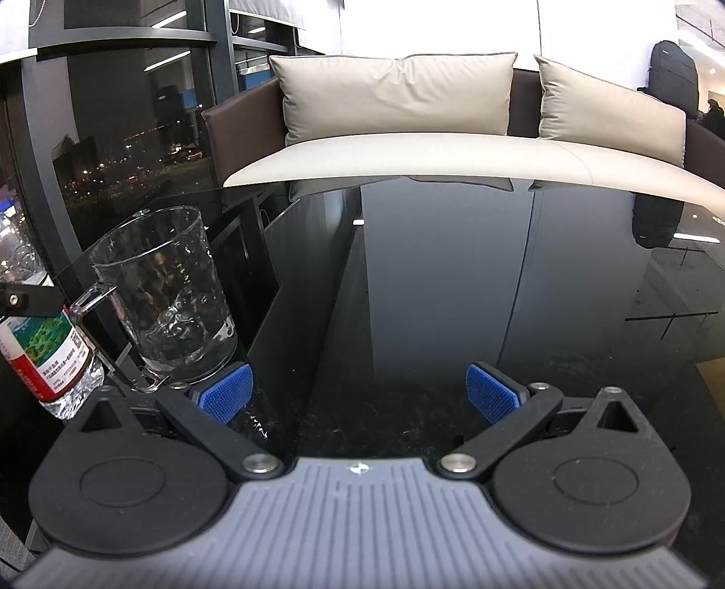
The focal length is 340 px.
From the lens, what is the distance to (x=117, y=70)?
0.951 metres

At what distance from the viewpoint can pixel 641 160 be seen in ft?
2.861

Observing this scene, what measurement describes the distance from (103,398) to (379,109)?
1231 mm

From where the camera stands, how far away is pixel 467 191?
1.527ft

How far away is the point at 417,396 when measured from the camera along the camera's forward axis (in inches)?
7.49

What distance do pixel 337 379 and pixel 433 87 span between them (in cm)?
116.1

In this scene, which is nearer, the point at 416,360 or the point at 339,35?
the point at 416,360

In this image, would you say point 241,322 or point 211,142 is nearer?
point 241,322

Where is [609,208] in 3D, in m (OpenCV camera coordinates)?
(0.373, -0.124, 0.404)

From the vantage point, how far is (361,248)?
34.2 centimetres

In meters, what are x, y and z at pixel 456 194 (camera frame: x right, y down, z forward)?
(0.132, -0.136, 0.455)

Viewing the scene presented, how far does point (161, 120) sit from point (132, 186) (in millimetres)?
406

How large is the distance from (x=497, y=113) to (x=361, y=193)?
91.0 centimetres

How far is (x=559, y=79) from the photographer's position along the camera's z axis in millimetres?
902

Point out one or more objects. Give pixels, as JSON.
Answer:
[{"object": "glass mug", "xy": [168, 294]}]

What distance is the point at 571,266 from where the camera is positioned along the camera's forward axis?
286 millimetres

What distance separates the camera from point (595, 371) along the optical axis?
0.183 meters
